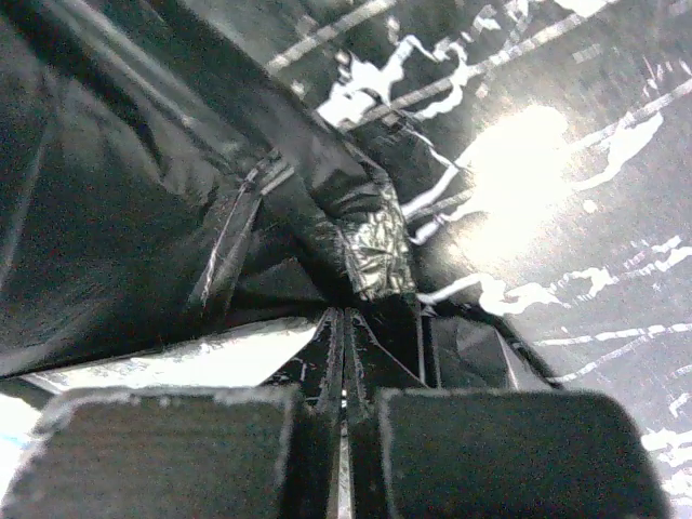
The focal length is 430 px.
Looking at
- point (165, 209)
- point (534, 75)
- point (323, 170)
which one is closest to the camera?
point (534, 75)

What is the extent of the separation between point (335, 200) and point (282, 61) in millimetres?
41

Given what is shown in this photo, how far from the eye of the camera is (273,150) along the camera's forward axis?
12.6 cm

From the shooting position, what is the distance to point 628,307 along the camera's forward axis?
137 millimetres

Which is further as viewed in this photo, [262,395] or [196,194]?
[196,194]

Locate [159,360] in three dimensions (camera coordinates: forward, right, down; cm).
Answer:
(20.5, -9.3, 4.7)

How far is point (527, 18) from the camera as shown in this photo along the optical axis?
0.091m

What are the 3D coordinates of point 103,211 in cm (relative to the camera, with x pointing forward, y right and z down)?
(15.4, -9.0, -1.9)

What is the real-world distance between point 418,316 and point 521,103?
78 mm

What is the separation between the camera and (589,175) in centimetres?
11.1

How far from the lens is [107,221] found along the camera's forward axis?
156 millimetres

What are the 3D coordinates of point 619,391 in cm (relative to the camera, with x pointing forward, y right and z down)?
(16.4, 10.5, 5.0)

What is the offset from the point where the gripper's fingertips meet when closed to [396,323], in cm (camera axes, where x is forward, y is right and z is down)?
(0.3, 1.8, 0.2)

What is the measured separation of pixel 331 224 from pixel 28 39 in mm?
97

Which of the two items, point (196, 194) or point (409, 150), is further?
point (196, 194)

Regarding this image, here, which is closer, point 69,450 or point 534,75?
point 69,450

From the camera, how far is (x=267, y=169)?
0.130 metres

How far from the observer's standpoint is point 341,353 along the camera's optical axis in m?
0.102

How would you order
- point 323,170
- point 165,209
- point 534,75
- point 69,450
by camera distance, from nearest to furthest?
point 69,450 < point 534,75 < point 323,170 < point 165,209

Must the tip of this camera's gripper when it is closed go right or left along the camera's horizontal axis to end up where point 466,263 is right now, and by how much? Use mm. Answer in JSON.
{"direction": "right", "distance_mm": 39}

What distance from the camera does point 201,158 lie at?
0.134 metres

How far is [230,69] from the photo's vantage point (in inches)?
4.33

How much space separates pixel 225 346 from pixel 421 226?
0.110 m

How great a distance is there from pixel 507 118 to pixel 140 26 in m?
0.096

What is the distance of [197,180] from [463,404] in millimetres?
127

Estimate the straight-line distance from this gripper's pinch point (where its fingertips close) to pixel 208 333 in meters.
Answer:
0.072

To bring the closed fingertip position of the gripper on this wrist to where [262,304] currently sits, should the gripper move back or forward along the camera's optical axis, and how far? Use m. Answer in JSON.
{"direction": "forward", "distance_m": 0.018}
